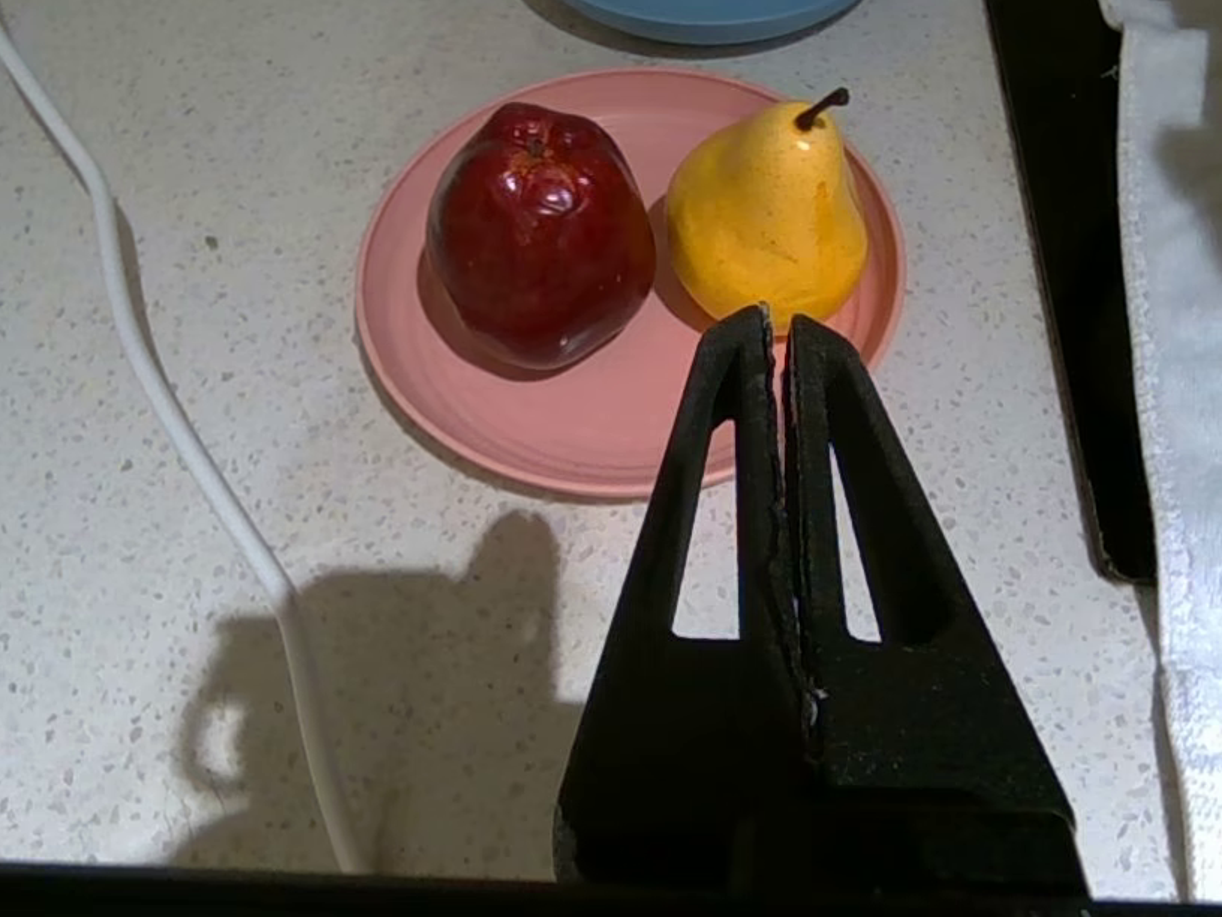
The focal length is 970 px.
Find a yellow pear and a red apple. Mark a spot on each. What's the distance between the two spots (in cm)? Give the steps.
Yellow pear: pixel (764, 207), depth ≈ 27.9 cm
Red apple: pixel (538, 215), depth ≈ 26.2 cm
Offset across the image ≈ 6.3 cm
Depth offset = 27.9 - 26.2 = 1.7 cm
Straight-line distance = √(offset across the image² + depth offset²) = √(6.3² + 1.7²) = 6.5 cm
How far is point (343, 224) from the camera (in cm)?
35.5
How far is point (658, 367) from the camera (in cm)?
31.5
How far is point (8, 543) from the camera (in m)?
0.286
